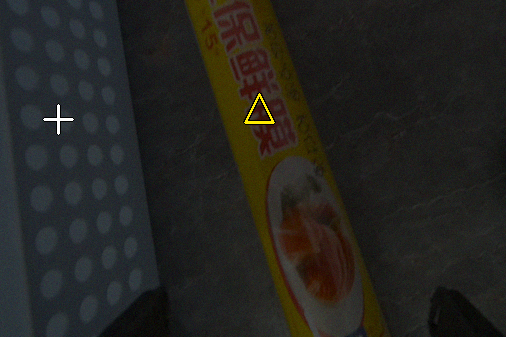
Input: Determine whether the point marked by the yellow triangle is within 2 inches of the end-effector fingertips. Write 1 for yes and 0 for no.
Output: 0
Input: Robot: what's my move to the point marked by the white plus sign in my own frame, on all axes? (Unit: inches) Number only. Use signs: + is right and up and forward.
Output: [-3.9, +1.0, +2.5]
